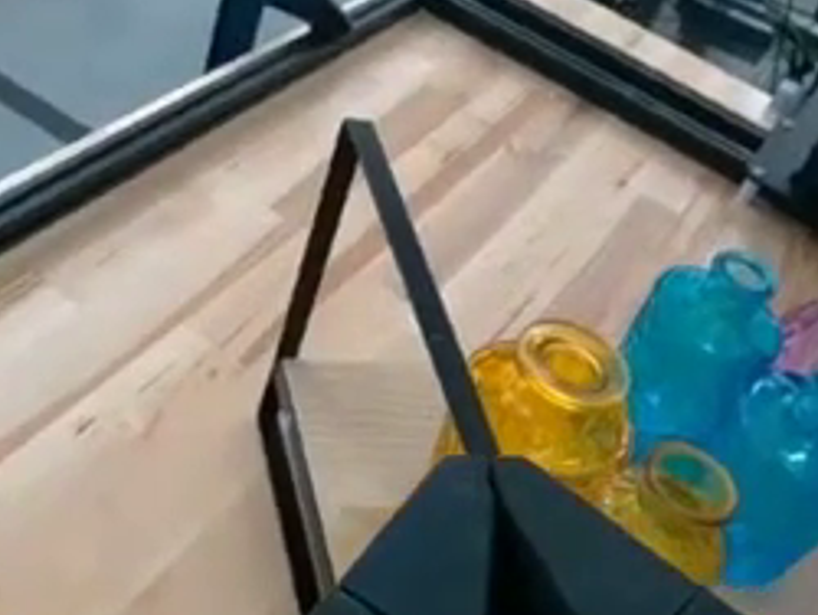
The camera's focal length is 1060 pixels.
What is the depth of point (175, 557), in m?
0.456
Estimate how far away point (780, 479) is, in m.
0.435
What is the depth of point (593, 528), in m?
0.086
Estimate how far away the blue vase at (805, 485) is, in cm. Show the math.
Real span ≈ 7.7 cm
Opposite edges: (800, 375), (809, 552)
Apparent span = √((809 - 800)² + (552 - 375)²) = 177 px
Depth = focal length · real span / apparent span = 1060 · 7.7 / 177 = 46.1 cm
